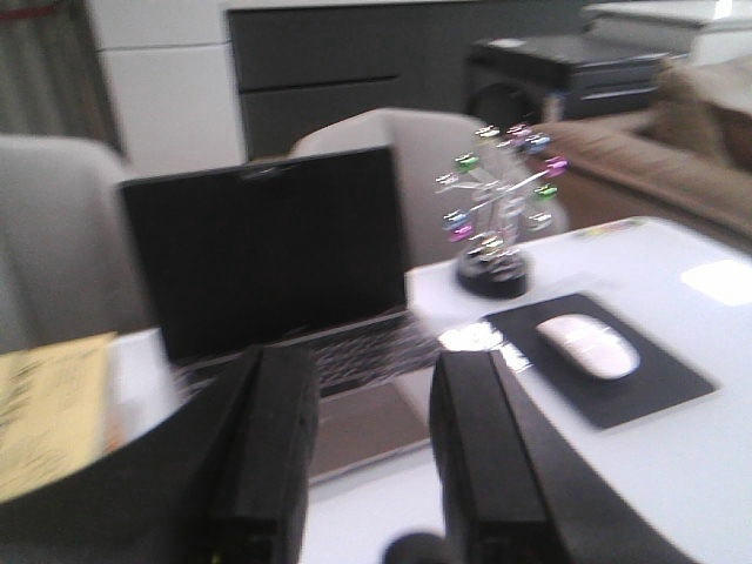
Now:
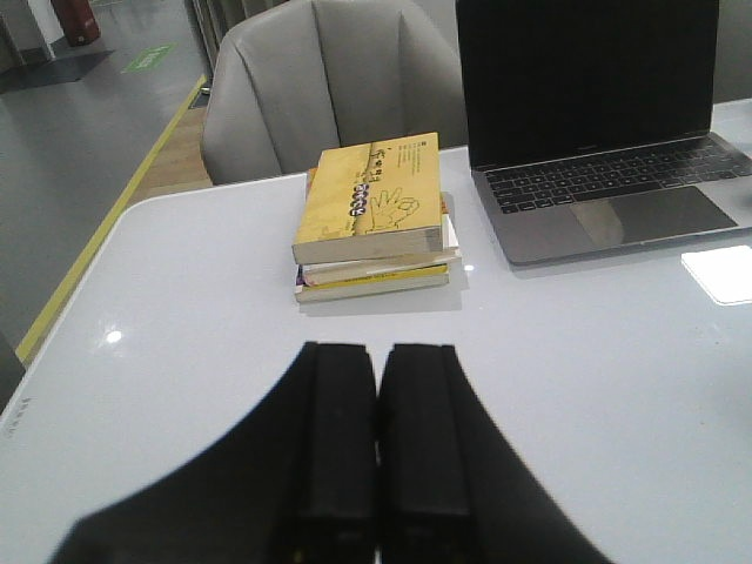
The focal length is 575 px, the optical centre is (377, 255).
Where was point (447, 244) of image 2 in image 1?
hidden
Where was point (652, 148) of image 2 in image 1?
[357, 330]
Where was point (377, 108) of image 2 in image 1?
[72, 263]
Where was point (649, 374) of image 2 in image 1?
out of view
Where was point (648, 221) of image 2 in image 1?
[347, 437]
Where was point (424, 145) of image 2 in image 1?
[89, 357]
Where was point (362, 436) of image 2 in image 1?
on the gripper
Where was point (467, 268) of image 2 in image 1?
hidden
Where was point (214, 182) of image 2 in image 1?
out of view
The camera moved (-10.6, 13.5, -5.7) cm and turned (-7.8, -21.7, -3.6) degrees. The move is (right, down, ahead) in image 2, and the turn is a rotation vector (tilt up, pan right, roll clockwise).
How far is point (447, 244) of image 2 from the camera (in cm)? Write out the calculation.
Same point in image 1: hidden, so can't triangulate
Depth ≈ 55.9 cm
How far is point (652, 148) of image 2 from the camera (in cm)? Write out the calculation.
Same point in image 1: (357, 330)
Lens distortion: small
Corrected for the turn = (357, 330) rotated by (7.8, 21.7, 3.6) degrees = (580, 258)
Parallax in y = 258 − 148 = 110 px
Pixels from centre = 258 − 255 = 3 px
Depth = (focal length × move down − pixels from centre × move ahead) ÷ parallax = (575 × 13.5 − 3 × (-5.7)) ÷ 110 = (7762.5 − (-17.1)) ÷ 110 = 7779.6 ÷ 110 = 70.7 cm
